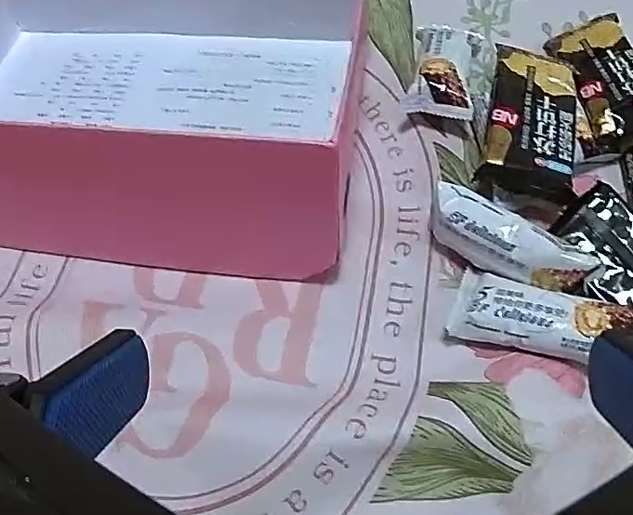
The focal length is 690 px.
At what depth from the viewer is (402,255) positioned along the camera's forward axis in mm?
392

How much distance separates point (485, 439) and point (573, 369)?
0.061 meters

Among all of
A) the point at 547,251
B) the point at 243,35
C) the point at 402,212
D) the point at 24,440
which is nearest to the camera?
the point at 24,440

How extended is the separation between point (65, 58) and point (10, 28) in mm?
60

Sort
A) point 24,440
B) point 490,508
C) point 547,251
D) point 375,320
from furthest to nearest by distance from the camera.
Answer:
point 375,320, point 547,251, point 490,508, point 24,440

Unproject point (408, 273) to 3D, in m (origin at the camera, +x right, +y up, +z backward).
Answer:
(0.051, -0.009, -0.384)

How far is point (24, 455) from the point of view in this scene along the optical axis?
7.9 cm

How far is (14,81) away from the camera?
0.480m

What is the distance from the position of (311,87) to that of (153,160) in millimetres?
184

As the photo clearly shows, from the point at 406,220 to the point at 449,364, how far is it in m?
0.096

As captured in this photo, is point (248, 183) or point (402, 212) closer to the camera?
point (248, 183)

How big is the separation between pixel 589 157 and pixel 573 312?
0.139m

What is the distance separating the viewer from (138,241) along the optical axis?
0.368 m

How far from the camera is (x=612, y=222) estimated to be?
1.173ft

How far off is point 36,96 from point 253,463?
0.315 meters

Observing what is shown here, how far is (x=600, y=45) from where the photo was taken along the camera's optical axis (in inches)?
17.66

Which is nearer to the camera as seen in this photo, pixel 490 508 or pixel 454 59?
pixel 490 508

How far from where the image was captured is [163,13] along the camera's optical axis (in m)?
0.484

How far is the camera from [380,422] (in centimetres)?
32.9

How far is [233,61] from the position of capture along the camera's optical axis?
1.583 feet

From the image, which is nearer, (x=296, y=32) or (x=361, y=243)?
(x=361, y=243)

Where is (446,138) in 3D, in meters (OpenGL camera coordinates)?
(0.083, 0.075, -0.434)

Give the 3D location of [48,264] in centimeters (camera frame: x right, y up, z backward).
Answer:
(-15.8, -0.7, -39.0)
